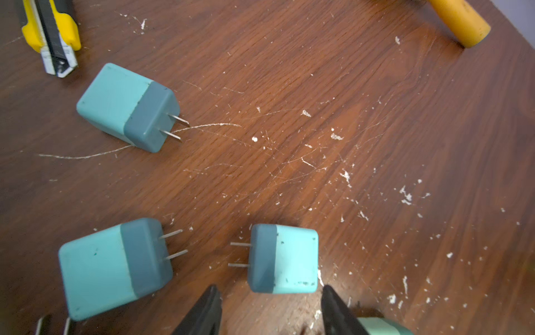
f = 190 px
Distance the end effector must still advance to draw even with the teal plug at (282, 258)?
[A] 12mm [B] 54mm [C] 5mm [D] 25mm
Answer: [D] 25mm
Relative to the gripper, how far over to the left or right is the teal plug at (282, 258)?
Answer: 9mm right.
